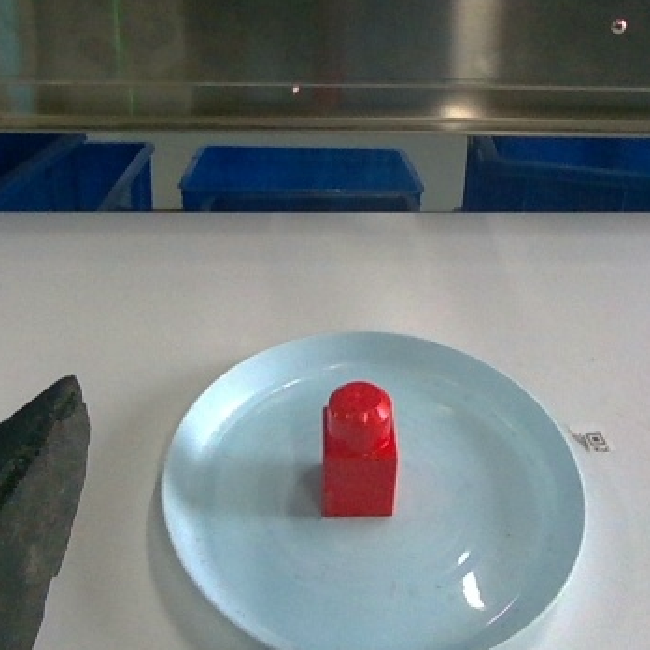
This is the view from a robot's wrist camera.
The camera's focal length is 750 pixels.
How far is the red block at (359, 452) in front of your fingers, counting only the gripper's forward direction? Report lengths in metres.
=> 0.145 metres
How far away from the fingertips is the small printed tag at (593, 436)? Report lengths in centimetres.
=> 31.1 centimetres
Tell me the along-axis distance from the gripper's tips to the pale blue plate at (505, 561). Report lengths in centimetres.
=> 12.2 centimetres
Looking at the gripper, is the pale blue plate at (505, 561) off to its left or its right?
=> Right
